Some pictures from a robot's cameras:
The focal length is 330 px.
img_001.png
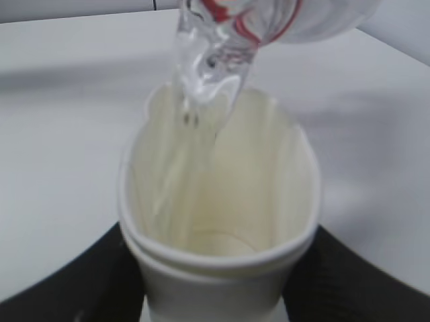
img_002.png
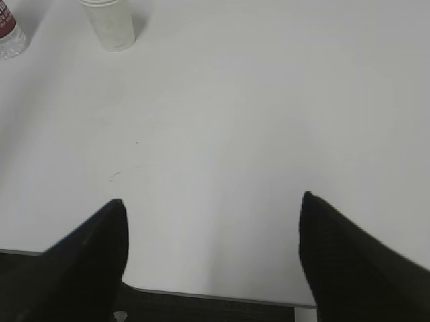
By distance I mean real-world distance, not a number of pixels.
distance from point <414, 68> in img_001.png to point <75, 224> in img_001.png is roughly 43.2 centimeters
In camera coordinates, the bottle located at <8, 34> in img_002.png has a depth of 44.8 centimeters.
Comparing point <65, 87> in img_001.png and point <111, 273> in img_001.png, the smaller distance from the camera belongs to point <111, 273> in img_001.png.
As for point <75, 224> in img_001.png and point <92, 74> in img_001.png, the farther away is point <92, 74> in img_001.png.
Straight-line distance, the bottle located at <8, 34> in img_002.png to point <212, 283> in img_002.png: 41.8 centimeters.
